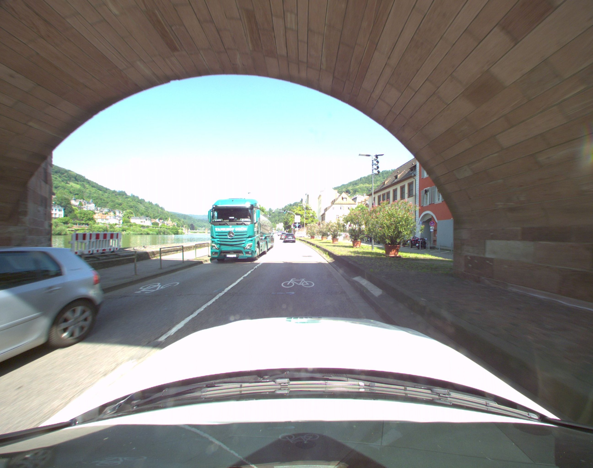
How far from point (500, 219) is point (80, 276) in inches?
293

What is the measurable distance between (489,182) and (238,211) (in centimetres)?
1109

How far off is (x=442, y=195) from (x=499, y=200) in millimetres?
1490

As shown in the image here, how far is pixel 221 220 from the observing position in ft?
40.7

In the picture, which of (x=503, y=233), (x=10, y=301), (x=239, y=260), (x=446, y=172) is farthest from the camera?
(x=239, y=260)

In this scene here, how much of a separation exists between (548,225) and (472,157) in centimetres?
162

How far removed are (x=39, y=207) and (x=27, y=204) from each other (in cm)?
119

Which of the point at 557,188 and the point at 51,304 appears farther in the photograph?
the point at 557,188

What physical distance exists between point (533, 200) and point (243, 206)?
11.3 metres

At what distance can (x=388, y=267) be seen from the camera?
294 inches

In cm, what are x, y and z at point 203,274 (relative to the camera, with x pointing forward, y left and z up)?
(910, 397, -168)

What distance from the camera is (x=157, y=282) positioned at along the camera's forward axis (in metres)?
7.80

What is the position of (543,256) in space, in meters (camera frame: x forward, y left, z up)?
(3.63, -3.98, -0.38)

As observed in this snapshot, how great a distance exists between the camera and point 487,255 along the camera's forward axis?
4.74 m

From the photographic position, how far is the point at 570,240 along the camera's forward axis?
129 inches

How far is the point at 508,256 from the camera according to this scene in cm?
422

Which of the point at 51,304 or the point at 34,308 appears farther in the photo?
the point at 51,304

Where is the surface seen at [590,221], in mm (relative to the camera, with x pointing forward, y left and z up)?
(3035, -3958, 155)

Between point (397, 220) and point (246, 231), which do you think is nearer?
point (397, 220)

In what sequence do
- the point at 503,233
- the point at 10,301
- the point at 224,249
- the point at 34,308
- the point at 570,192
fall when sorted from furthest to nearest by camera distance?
the point at 224,249
the point at 503,233
the point at 570,192
the point at 34,308
the point at 10,301

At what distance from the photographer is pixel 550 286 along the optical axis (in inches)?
139

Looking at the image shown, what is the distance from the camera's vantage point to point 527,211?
12.5 feet

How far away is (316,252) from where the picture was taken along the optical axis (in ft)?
58.0
